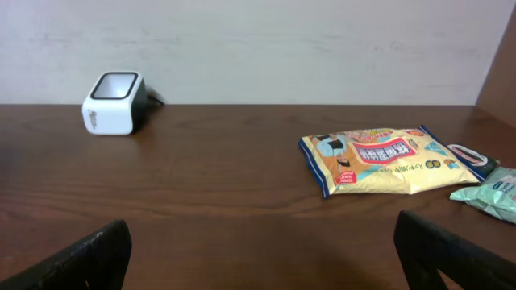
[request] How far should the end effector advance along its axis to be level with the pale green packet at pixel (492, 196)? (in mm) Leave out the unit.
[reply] 193
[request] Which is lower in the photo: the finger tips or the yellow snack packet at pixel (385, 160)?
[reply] the finger tips
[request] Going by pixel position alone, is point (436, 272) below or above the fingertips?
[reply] below
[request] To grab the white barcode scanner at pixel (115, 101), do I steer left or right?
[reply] left
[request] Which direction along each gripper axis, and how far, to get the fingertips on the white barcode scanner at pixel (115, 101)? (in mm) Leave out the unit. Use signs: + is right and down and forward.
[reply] -247, 51, 370
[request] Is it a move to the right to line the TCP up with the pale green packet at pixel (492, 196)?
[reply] yes
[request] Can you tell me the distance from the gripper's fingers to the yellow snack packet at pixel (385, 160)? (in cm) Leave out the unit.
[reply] 32.9
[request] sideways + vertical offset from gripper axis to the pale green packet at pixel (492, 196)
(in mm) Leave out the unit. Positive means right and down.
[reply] 289, 120
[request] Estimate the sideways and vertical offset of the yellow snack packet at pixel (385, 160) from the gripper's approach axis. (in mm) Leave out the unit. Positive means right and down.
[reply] 182, 103
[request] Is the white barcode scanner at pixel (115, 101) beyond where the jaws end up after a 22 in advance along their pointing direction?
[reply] no
